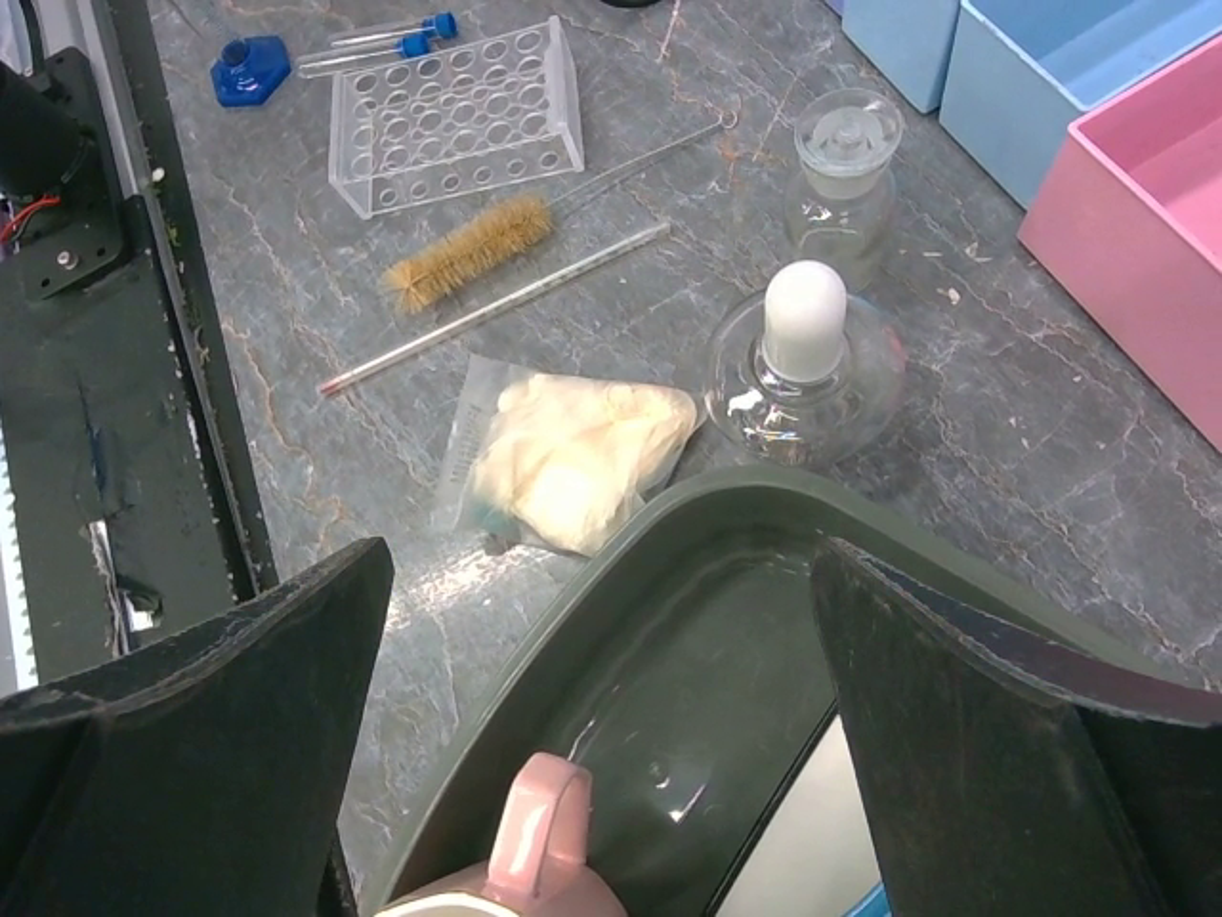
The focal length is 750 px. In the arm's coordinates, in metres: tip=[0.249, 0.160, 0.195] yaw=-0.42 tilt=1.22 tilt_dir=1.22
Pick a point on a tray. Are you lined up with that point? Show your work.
Tray: at (673, 669)
Spot straight below the gripper: (683, 650)
Offset right in the picture ~ -0.004 m
Offset up in the picture ~ -0.008 m
Picture right, in the arm's axes = (cos(yaw), sin(yaw)) = (cos(-0.42), sin(-0.42)) = (0.913, -0.408)
Picture up, in the arm's axes = (-sin(yaw), cos(yaw)) = (0.408, 0.913)
Move = offset right * picture right + offset up * picture up = -0.004 * (0.913, -0.408) + (-0.008) * (0.408, 0.913) = (-0.007, -0.006) m
Goal = tip + move = (0.249, 0.160) + (-0.007, -0.006) = (0.242, 0.154) m
Length of the move = sqrt((-0.007)**2 + (-0.006)**2) = 0.009 m
Lined up (within 0.02 m)? 0.009 < 0.02, so yes
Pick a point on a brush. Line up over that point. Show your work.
Brush: at (516, 224)
Spot straight below the gripper: (683, 650)
Offset right in the picture ~ -0.074 m
Offset up in the picture ~ 0.212 m
Picture right, in the arm's axes = (cos(yaw), sin(yaw)) = (cos(-0.42), sin(-0.42)) = (0.913, -0.408)
Picture up, in the arm's axes = (-sin(yaw), cos(yaw)) = (0.408, 0.913)
Move = offset right * picture right + offset up * picture up = -0.074 * (0.913, -0.408) + 0.212 * (0.408, 0.913) = (0.019, 0.224) m
Goal = tip + move = (0.249, 0.160) + (0.019, 0.224) = (0.268, 0.384) m
Length of the move = sqrt(0.019**2 + 0.224**2) = 0.225 m
Lined up already (within 0.02 m)? 0.225 >= 0.02, so no
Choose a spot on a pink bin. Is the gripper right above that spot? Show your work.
Pink bin: at (1121, 224)
Spot straight below the gripper: (683, 650)
Offset right in the picture ~ 0.174 m
Offset up in the picture ~ 0.140 m
Picture right, in the arm's axes = (cos(yaw), sin(yaw)) = (cos(-0.42), sin(-0.42)) = (0.913, -0.408)
Picture up, in the arm's axes = (-sin(yaw), cos(yaw)) = (0.408, 0.913)
Move = offset right * picture right + offset up * picture up = 0.174 * (0.913, -0.408) + 0.140 * (0.408, 0.913) = (0.216, 0.057) m
Goal = tip + move = (0.249, 0.160) + (0.216, 0.057) = (0.465, 0.217) m
Length of the move = sqrt(0.216**2 + 0.057**2) = 0.223 m
Lined up (within 0.02 m)? 0.223 >= 0.02, so no
